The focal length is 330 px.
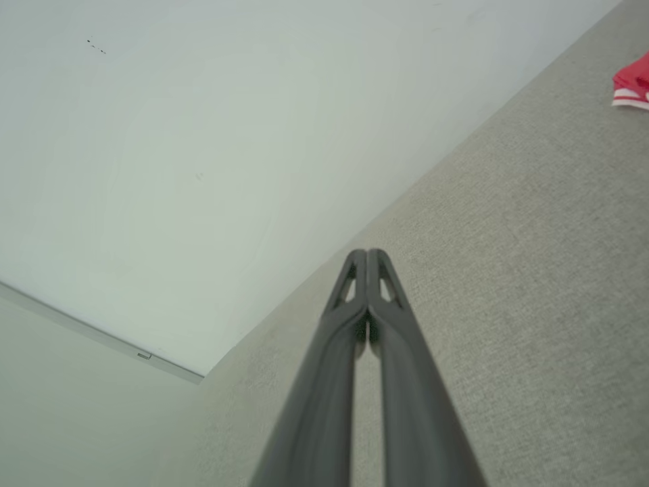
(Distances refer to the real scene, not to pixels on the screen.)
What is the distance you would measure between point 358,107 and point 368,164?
0.108 m

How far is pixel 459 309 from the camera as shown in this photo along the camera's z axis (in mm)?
229

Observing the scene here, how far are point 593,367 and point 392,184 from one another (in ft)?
1.832

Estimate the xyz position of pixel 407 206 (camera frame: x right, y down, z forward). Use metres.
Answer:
(0.107, -0.048, 0.415)

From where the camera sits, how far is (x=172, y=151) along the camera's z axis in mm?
703

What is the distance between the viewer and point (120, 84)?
0.641m

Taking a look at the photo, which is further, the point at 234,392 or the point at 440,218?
the point at 234,392

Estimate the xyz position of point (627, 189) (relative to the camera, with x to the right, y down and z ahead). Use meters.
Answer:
(0.182, -0.032, 0.174)

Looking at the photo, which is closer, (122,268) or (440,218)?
(440,218)

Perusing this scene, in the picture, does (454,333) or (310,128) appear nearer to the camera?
(454,333)

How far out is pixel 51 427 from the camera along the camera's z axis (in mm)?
873

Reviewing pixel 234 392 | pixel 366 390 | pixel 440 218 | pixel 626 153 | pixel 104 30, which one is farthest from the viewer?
pixel 104 30

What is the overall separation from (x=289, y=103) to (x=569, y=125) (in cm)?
47.7

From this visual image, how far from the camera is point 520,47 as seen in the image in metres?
0.497

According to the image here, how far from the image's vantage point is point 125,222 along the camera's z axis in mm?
826

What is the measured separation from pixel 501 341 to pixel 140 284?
96.4 centimetres

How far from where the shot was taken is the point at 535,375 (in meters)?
0.163

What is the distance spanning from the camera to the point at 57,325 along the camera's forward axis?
3.298 feet

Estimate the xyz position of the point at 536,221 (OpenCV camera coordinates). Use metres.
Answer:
(0.151, -0.016, 0.218)

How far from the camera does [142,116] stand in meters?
0.671

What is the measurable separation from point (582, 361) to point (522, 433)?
0.047 m

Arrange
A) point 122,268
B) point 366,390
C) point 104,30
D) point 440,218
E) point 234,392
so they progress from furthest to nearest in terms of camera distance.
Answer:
1. point 122,268
2. point 104,30
3. point 234,392
4. point 440,218
5. point 366,390

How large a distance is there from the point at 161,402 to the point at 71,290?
42.1cm
